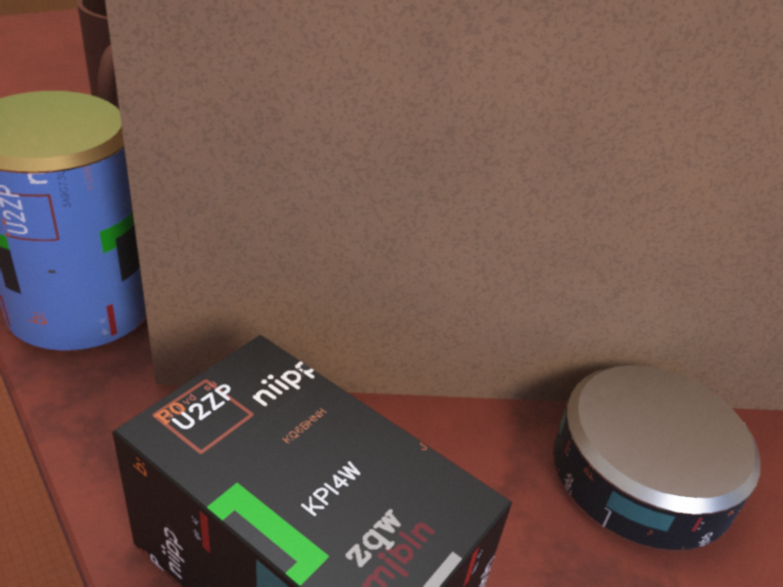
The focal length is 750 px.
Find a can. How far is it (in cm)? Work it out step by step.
Location: (67, 223)
Edge pixels: (45, 91), (79, 351)
Size in pixels = √((79 − 45)² + (351 − 91)²) = 262 px
Physical size ≈ 12.6 cm
Depth = focal length × physical size ÷ size in pixels = 750 × 12.6 ÷ 262 = 36.1 cm
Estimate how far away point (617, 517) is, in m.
0.318
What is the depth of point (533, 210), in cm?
31.5
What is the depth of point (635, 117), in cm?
29.0
